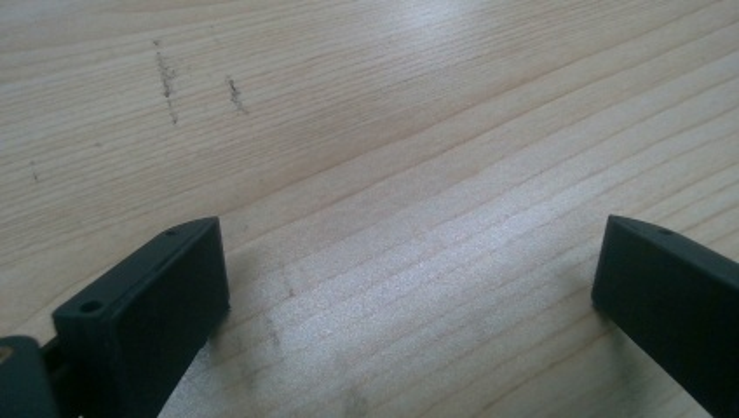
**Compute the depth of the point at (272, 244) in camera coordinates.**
109 mm

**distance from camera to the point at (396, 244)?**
110 mm

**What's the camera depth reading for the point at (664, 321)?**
69 mm

